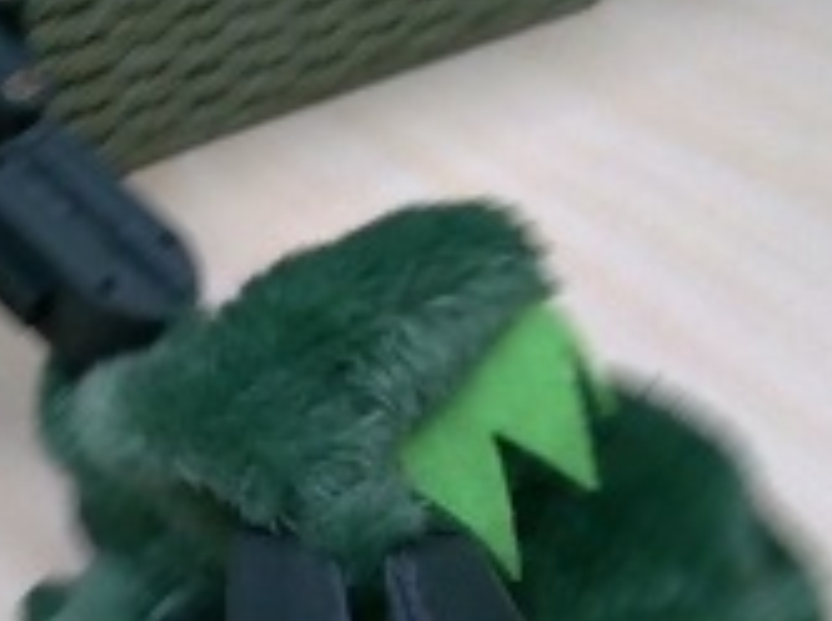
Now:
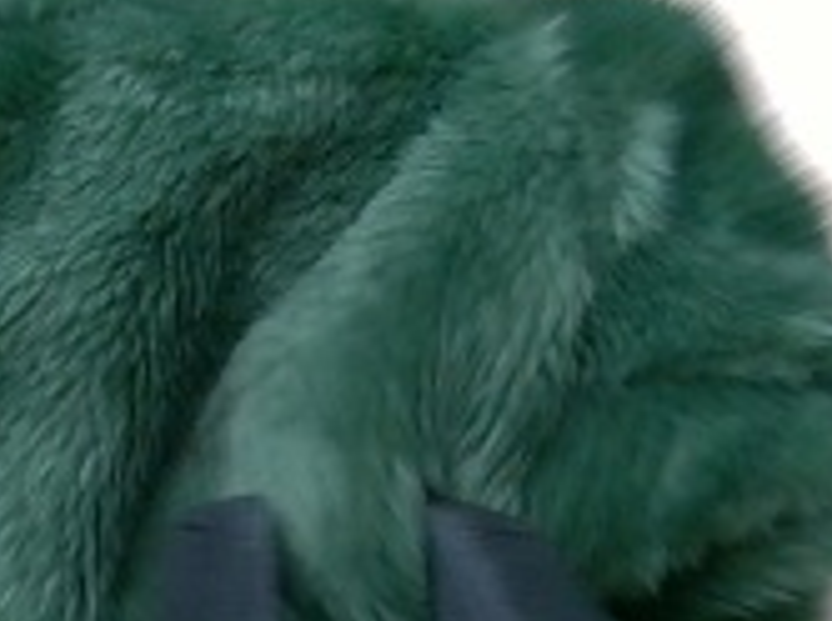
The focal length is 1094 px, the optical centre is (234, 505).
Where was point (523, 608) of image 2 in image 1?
on the gripper
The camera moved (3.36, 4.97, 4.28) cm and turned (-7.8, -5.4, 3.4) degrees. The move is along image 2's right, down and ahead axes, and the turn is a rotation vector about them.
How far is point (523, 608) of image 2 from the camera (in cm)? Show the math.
In image 1: it moves with the camera, so can't triangulate
Depth by eye: about 8.0 cm
